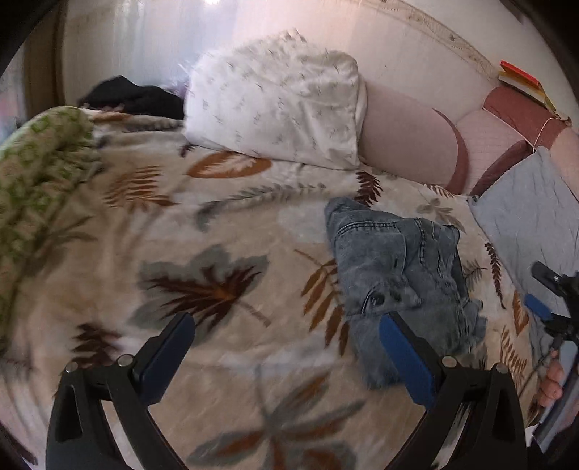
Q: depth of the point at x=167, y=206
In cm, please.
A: The depth is 28.0 centimeters.
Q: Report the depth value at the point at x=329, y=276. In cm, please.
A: Maybe 26.6 centimeters.
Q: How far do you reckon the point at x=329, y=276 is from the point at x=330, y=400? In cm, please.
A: 14.5 centimeters
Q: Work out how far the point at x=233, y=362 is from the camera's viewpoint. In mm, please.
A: The point at x=233, y=362 sits about 179 millimeters away.
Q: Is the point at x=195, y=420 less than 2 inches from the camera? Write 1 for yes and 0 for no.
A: 0
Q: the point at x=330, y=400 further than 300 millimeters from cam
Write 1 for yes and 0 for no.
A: 0
